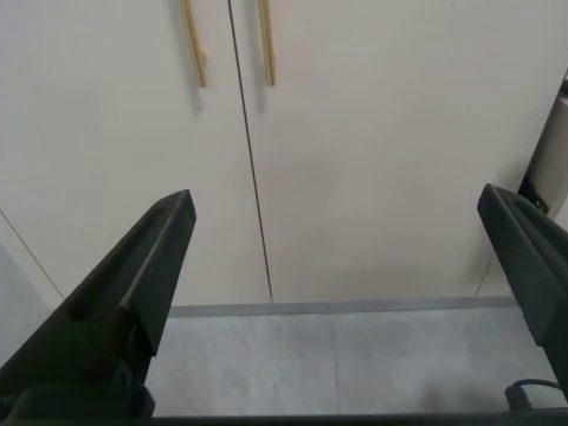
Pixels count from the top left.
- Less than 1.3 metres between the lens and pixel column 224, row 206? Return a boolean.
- true
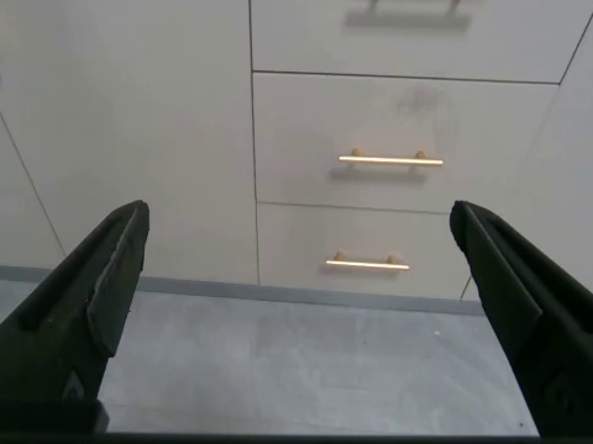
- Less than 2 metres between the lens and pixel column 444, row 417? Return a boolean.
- true
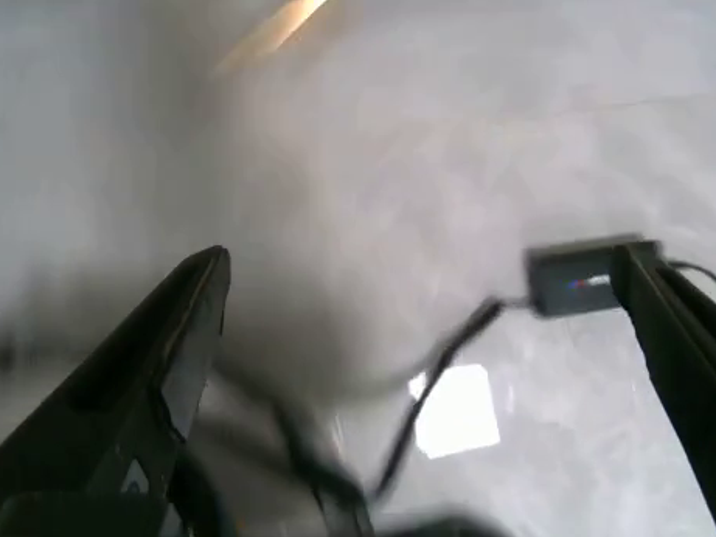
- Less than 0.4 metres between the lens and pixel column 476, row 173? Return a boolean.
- false
